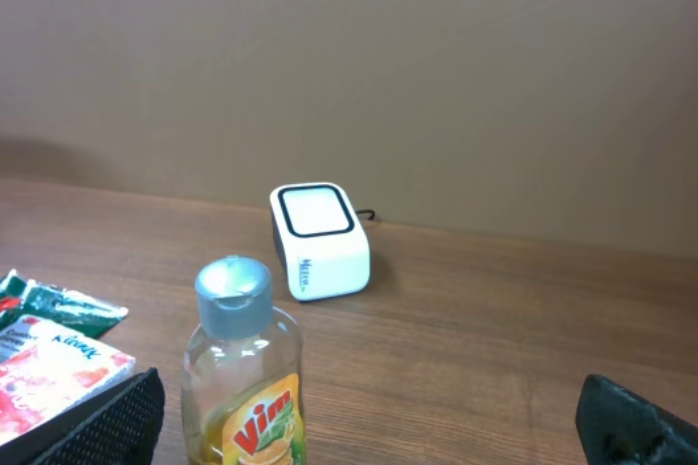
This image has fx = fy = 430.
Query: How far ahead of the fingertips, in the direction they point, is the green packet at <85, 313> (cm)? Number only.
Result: 26.4
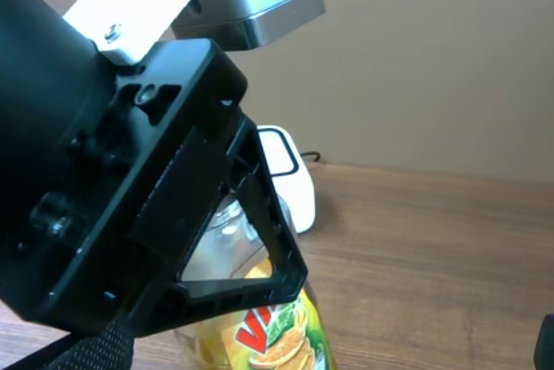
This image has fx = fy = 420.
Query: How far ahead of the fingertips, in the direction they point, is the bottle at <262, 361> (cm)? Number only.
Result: 5.0
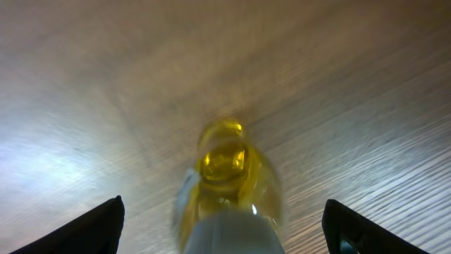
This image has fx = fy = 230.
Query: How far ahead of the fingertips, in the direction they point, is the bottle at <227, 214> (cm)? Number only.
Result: 9.2
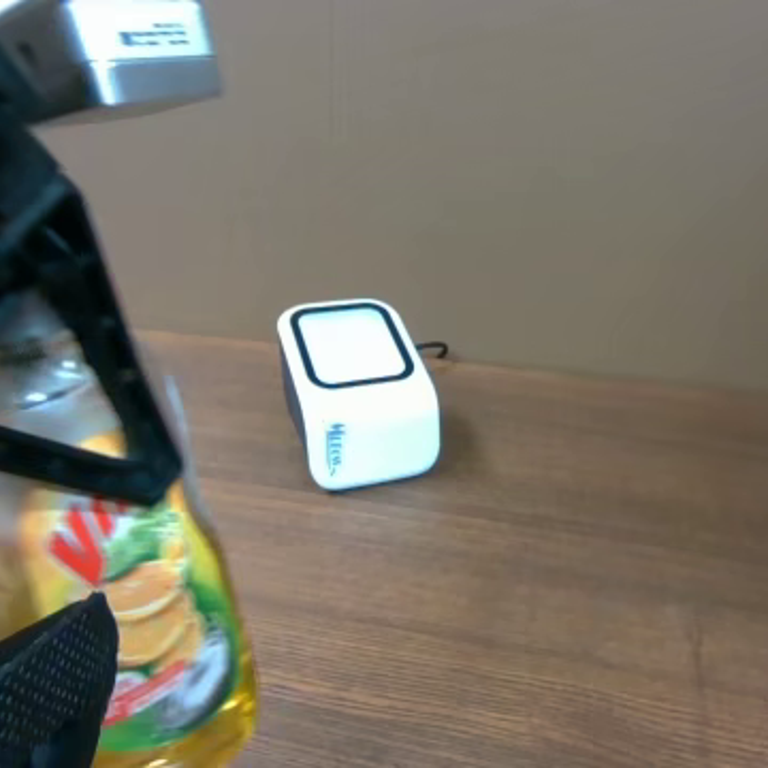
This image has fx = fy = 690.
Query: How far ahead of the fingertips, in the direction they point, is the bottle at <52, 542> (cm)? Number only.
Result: 6.2
